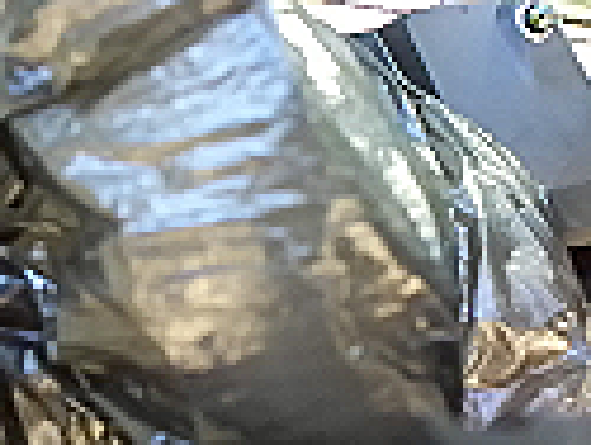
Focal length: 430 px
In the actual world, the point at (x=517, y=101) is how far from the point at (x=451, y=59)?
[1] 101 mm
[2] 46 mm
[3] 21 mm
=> 1
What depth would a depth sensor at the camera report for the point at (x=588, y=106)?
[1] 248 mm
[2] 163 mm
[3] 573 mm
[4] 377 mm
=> 3
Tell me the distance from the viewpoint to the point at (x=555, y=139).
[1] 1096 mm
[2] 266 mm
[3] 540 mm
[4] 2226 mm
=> 3
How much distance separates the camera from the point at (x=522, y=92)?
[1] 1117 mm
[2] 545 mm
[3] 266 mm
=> 2
